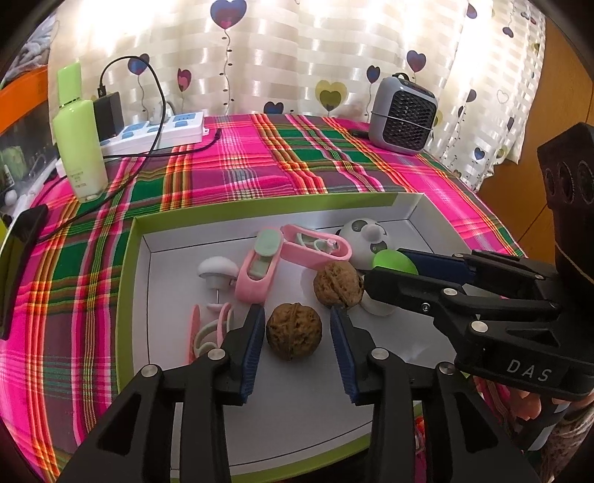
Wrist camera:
Depth of the white tray at column 259, row 209 from the viewer (inches)? Answer: Estimated at 5.8 inches.
Work out how far the brown walnut at column 293, row 336 is from the camera's viewpoint. (Unit: inches) Answer: 4.1 inches from the camera.
Now find how far point column 227, row 67 is from point column 329, row 444. (Unit: inches) Answer: It's about 19.7 inches.
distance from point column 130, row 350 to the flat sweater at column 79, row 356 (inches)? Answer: I can't see the flat sweater here.
Am I right that point column 460, row 250 is closer to the camera than the grey heater, or not? (yes/no) Answer: Yes
Tell me the distance from the camera to point column 460, row 103. (Unit: inches) Answer: It's 17.1 inches away.
